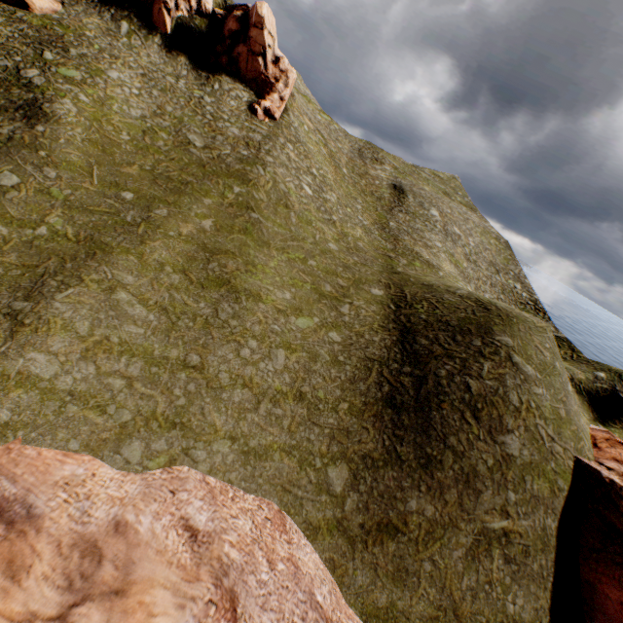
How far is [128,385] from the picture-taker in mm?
15414

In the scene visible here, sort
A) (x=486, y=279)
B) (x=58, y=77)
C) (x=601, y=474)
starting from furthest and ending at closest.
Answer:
(x=486, y=279), (x=58, y=77), (x=601, y=474)

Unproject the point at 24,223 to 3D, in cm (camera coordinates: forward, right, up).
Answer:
(1858, -1710, 525)

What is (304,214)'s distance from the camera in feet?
103

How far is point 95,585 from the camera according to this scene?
10.7 metres

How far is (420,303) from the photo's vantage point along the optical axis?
25.9 m

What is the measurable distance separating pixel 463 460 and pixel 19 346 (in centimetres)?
2345

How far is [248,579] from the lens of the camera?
1204cm

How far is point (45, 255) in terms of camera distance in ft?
58.2

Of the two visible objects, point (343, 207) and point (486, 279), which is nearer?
point (343, 207)

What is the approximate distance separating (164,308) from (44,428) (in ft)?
26.2

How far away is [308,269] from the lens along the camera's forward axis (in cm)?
2641

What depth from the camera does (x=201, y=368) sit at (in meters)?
17.4

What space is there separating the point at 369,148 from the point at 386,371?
172 ft

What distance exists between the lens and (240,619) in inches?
441

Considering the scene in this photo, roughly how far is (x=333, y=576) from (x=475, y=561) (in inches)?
304

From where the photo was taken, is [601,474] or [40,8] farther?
[40,8]

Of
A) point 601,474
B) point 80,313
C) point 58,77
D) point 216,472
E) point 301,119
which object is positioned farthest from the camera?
point 301,119

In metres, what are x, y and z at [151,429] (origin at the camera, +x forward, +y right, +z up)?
(14.77, -7.59, -5.61)

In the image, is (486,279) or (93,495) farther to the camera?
(486,279)

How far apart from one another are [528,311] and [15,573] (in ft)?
183

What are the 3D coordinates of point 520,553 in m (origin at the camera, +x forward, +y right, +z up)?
(16.89, 11.32, -13.12)

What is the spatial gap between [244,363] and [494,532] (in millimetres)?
16651
